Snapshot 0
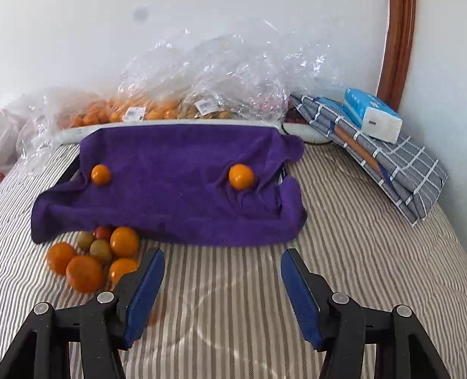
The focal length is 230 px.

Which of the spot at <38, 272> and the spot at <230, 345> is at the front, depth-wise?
The spot at <230, 345>
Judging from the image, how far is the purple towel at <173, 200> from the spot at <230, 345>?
Approximately 18.3 cm
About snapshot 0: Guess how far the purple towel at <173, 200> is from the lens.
Approximately 28.4 cm
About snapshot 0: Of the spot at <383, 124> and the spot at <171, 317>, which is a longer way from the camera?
The spot at <383, 124>
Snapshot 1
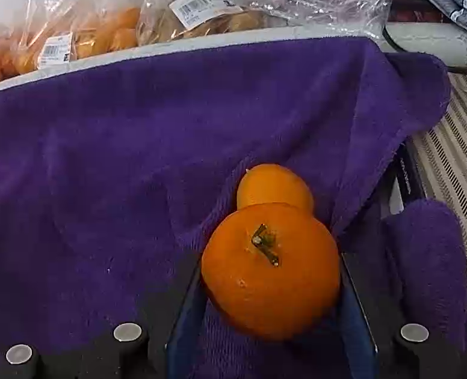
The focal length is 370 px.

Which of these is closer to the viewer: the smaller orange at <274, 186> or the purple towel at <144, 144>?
The smaller orange
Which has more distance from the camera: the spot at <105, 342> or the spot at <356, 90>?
The spot at <356, 90>
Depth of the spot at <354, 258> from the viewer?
Approximately 10.5 cm
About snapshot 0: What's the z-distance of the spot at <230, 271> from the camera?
Approximately 22.6 cm
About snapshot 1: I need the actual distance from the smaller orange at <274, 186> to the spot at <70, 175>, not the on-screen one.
Approximately 13.6 cm
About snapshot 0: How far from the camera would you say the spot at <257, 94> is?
Approximately 40.4 cm
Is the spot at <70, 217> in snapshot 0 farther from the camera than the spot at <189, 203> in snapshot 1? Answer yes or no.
Yes
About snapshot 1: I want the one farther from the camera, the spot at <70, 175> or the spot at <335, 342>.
The spot at <70, 175>
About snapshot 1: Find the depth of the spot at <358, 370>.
Approximately 7.6 cm
